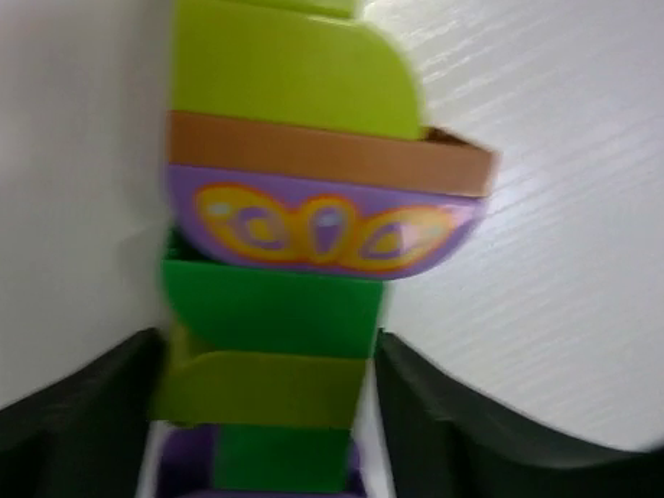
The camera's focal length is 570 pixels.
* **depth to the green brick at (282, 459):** 13.1 centimetres
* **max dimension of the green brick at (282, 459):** 3.1 centimetres
